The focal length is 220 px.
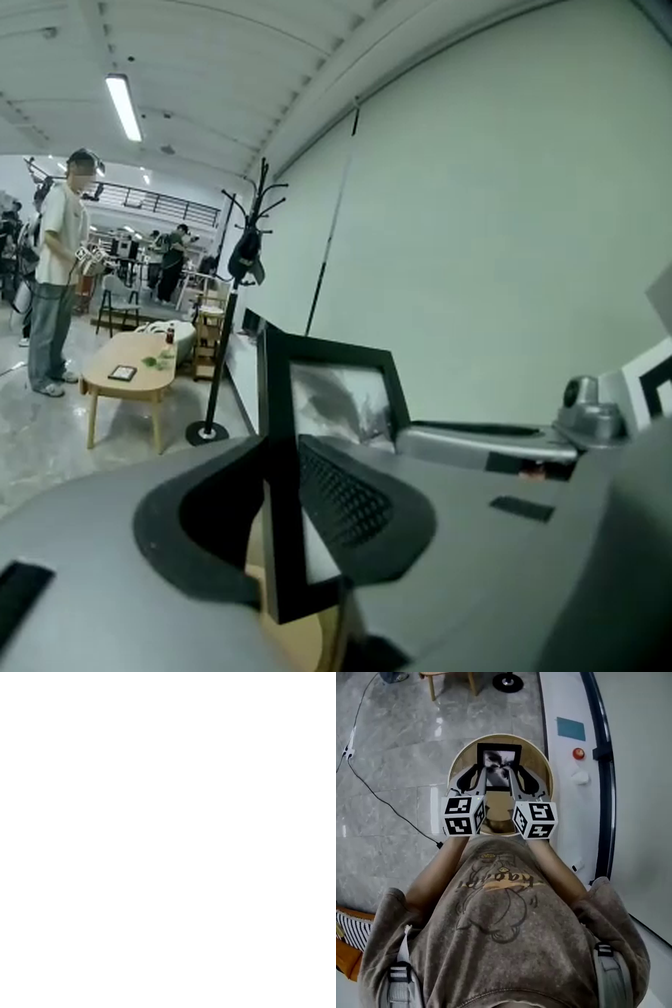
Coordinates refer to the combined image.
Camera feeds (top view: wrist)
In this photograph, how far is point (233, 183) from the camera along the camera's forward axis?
307.4cm

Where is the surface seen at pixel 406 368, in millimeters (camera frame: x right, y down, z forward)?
(267, 121, 847)

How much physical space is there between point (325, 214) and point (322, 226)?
0.089 metres

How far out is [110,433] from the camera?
2.743 feet

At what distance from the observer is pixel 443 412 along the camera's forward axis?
70.8 cm

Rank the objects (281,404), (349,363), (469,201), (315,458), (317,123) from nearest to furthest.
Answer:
(315,458) < (281,404) < (349,363) < (469,201) < (317,123)

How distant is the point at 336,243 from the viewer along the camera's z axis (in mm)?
1302

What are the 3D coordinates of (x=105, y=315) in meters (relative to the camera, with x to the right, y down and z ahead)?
(-2.995, -0.259, 1.957)

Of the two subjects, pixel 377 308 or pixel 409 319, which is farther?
pixel 377 308

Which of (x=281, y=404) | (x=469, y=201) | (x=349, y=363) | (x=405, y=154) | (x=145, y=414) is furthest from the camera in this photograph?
(x=145, y=414)

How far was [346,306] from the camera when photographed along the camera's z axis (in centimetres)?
116.7

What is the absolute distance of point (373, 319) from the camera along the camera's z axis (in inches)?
39.69

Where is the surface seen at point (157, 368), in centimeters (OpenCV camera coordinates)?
(-98.9, 19.7, 99.2)

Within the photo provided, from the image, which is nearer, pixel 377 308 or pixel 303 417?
pixel 303 417

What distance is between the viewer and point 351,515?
0.246 ft

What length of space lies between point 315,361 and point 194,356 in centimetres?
234.0

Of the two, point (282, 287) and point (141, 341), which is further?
point (282, 287)

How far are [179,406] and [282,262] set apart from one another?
1.522 meters

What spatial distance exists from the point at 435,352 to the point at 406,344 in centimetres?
11.9

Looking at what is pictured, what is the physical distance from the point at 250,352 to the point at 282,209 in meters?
1.572

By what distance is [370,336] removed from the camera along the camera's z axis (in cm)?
101.4

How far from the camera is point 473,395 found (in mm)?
648

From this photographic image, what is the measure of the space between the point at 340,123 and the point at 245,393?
2.348m
